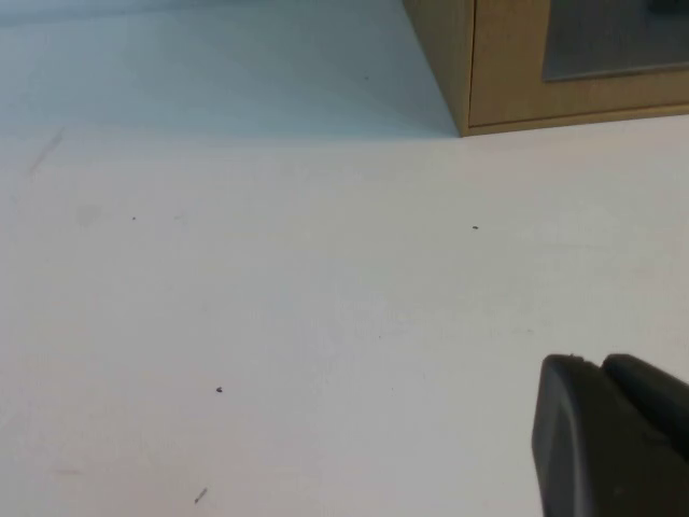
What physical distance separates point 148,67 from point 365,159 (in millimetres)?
243

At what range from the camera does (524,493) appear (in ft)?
0.783

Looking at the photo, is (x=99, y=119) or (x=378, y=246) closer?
(x=378, y=246)

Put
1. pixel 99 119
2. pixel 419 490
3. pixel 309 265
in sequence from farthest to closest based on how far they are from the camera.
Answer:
pixel 99 119
pixel 309 265
pixel 419 490

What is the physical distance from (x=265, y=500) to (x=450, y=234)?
17.9cm

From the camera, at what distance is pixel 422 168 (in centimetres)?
41.1

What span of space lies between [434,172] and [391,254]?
85 mm

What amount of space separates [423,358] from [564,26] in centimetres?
23.7

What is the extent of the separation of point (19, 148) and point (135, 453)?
28.9 centimetres

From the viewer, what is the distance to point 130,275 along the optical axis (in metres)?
0.346

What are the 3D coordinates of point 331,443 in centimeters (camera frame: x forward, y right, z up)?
(25.9, -0.3, -7.0)

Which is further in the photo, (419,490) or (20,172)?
(20,172)

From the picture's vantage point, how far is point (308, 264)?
34.5 cm

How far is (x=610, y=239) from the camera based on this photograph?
1.137 feet

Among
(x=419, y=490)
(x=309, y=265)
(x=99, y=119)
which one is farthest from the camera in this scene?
(x=99, y=119)

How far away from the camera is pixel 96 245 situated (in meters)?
0.368

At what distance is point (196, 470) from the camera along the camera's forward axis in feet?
0.831

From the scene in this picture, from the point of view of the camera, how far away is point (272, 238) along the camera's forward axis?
364mm

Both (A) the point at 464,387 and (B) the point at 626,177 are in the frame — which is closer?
(A) the point at 464,387

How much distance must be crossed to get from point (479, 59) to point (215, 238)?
0.637 feet

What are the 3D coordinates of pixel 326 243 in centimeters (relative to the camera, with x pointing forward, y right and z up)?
(35.7, -0.6, 1.3)

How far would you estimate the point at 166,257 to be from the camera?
0.356 m

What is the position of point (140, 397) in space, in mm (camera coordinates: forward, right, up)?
(282, -85, -57)
